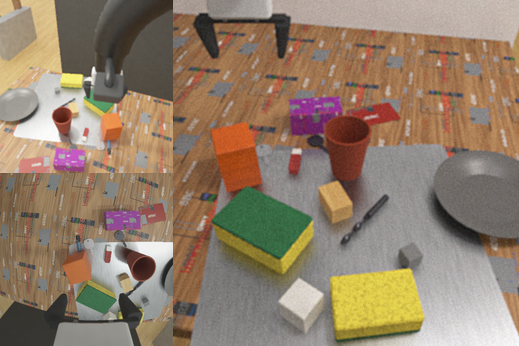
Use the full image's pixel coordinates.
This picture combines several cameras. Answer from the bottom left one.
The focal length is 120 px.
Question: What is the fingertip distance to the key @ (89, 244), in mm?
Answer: Around 189 millimetres.

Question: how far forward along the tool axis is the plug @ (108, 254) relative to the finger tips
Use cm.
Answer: Around 17.7 centimetres.

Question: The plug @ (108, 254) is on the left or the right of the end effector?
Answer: Right.

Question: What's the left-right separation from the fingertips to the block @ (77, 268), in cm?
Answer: 3.4 centimetres left.

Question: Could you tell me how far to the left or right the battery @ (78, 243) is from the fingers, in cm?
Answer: 3.8 centimetres left.

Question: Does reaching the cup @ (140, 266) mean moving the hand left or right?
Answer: Right.

